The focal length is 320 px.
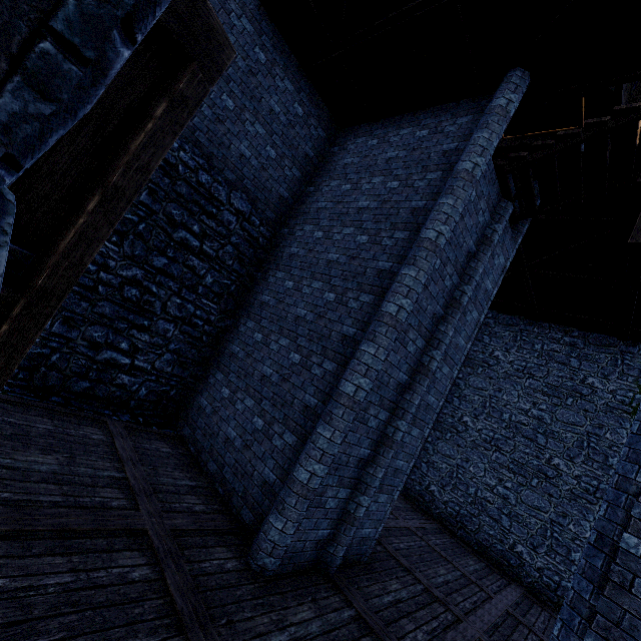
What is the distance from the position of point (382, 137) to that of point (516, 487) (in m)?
13.5

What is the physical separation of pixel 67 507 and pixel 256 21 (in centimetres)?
1026

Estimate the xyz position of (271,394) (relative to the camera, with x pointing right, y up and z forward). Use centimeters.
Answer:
(-101, -152, 663)

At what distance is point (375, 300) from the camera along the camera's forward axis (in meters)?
6.11

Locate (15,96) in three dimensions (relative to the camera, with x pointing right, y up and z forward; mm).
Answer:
(-688, 505, 723)

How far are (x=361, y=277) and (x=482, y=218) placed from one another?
8.71ft

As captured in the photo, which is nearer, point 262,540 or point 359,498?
point 262,540

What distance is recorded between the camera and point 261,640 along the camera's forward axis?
369 cm

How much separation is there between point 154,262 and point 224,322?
7.64 ft

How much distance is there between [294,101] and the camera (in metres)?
8.79

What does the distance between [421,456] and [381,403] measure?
37.1 feet

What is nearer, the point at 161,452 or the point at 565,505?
the point at 161,452

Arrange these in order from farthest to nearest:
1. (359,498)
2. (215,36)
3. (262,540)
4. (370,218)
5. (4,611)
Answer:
(370,218) > (359,498) > (262,540) > (4,611) > (215,36)

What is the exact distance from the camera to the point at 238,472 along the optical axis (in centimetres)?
621

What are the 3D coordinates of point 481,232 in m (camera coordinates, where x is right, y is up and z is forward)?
(3.26, 1.78, 6.51)

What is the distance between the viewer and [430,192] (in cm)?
653

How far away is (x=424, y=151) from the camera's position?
7.21 metres

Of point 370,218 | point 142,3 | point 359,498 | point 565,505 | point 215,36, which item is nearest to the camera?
point 142,3

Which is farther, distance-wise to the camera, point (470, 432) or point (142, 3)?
point (470, 432)

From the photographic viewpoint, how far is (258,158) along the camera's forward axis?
336 inches

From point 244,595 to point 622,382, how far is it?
14.8 meters

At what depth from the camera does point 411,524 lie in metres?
10.9

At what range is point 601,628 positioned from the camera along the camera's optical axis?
3514 millimetres
